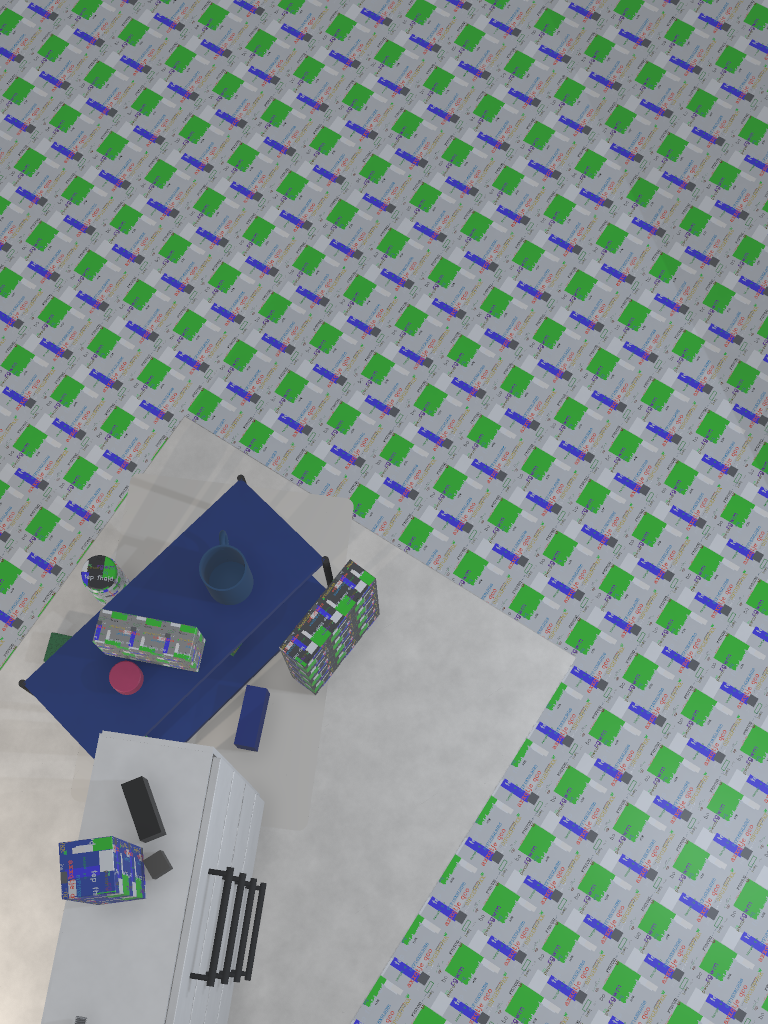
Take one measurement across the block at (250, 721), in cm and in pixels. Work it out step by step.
Actual size ≈ 11.5 cm
Edge pixels: (245, 749), (258, 687)
Apparent size = √((258 - 245)² + (749 - 687)²) = 63 px
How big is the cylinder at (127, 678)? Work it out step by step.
Actual size ≈ 5.7 cm
Edge pixels: (114, 665), (138, 689)
Apparent size = √((138 - 114)² + (689 - 665)²) = 34 px
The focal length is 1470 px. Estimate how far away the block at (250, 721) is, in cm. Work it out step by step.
Depth = focal length · actual size / apparent size = 1470 · 11.5 / 63 = 268.3 cm
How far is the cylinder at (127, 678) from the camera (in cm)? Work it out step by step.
Depth = focal length · actual size / apparent size = 1470 · 5.7 / 34 = 246.4 cm
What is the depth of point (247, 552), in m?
2.513
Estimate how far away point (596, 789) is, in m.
3.450
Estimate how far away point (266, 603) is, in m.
2.487
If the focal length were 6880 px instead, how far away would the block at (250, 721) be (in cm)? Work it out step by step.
Depth = focal length · actual size / apparent size = 6880 · 11.5 / 63 = 1255.9 cm
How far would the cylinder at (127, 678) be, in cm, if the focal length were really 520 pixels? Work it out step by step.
Depth = focal length · actual size / apparent size = 520 · 5.7 / 34 = 87.2 cm
